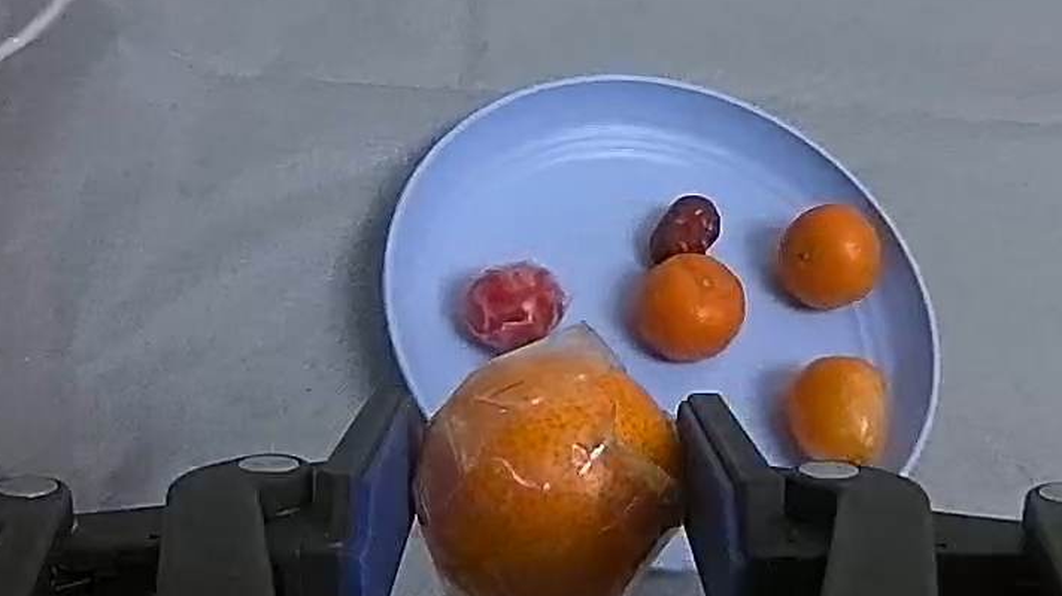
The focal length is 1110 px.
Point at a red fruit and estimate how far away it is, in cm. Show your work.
Pixel: (515, 301)
Opposite edges: (464, 324), (560, 285)
Span in the image = sqrt((560 - 464)^2 + (324 - 285)^2) = 104 px
Physical span ≈ 3.4 cm
Depth = focal length * physical span / span in the image = 1110 * 3.4 / 104 = 36.3 cm
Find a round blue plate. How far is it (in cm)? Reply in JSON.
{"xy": [566, 173], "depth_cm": 41.4}
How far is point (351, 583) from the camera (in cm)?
9.3
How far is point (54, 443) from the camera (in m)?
0.29
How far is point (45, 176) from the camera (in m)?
0.33
